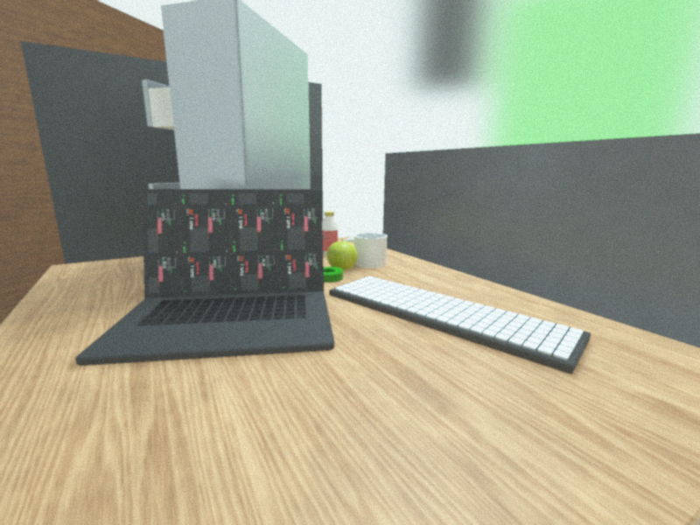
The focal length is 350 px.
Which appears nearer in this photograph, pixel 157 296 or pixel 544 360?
pixel 544 360

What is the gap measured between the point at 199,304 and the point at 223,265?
0.092m

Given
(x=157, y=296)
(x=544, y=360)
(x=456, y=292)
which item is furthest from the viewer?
(x=456, y=292)

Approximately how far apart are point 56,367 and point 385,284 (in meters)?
0.545

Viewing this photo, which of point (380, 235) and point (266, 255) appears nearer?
point (266, 255)

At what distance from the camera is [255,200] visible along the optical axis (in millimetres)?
702

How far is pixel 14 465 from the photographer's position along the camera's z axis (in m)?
0.307

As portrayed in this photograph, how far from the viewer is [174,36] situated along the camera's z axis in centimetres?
69.7

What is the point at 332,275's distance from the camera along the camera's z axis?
80.9cm

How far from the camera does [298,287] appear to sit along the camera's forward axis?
0.711m

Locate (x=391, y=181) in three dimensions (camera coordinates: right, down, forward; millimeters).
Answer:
(162, -316, 1382)

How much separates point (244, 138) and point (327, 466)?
621 millimetres

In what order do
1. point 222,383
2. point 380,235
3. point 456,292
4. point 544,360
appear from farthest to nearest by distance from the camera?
1. point 380,235
2. point 456,292
3. point 544,360
4. point 222,383

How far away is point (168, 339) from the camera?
1.676 feet

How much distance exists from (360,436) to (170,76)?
76.3 cm

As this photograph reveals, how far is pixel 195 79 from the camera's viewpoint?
70.7 centimetres

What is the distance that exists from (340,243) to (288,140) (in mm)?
294

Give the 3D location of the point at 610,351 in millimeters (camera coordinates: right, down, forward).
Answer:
(376, 128, 511)

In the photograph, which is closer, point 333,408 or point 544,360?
point 333,408

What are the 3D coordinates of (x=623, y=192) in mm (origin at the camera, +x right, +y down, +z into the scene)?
(560, -144, 726)

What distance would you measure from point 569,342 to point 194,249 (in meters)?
0.652

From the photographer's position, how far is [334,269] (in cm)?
85.5

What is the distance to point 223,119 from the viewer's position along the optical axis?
27.99 inches
